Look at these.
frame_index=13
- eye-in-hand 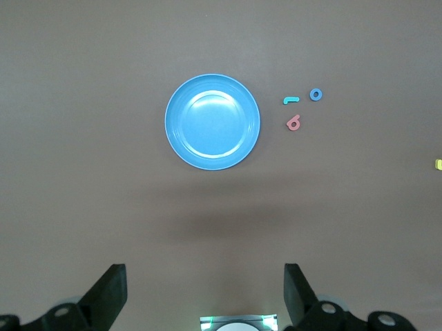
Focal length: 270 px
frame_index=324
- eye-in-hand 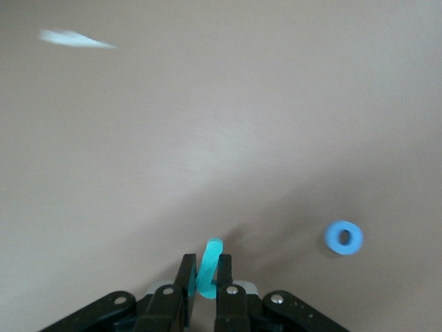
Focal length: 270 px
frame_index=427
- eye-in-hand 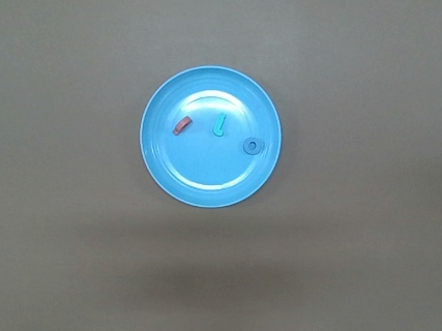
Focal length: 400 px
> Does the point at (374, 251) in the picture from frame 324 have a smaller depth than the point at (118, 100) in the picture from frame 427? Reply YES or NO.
YES
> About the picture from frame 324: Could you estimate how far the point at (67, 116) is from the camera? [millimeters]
approx. 213 mm
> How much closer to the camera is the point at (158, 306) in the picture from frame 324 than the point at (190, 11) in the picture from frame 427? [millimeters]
468 mm
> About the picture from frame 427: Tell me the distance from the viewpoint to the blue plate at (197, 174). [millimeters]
approx. 590 mm
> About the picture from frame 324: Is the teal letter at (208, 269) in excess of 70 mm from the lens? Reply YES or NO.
YES
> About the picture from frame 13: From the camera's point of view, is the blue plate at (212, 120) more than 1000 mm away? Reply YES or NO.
NO
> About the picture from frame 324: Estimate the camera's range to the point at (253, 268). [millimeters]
approx. 203 mm
